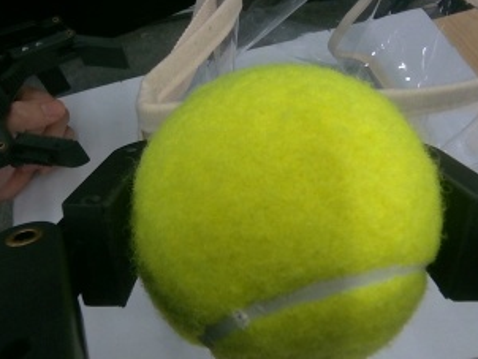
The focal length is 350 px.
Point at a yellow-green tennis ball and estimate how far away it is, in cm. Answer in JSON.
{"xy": [285, 209], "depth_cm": 5.7}
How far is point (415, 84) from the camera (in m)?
0.373
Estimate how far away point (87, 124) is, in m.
0.362
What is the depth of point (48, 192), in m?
0.330
